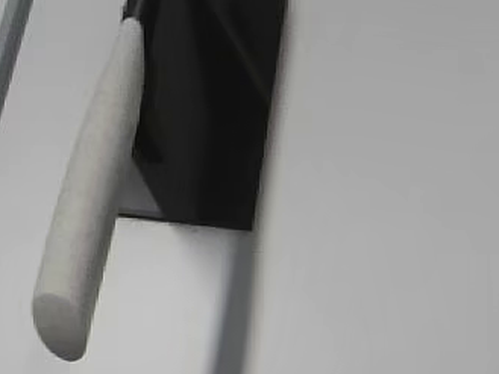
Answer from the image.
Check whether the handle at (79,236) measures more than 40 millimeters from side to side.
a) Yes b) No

b

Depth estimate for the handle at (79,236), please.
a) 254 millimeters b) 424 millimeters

a

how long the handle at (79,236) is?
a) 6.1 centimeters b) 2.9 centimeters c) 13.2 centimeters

c

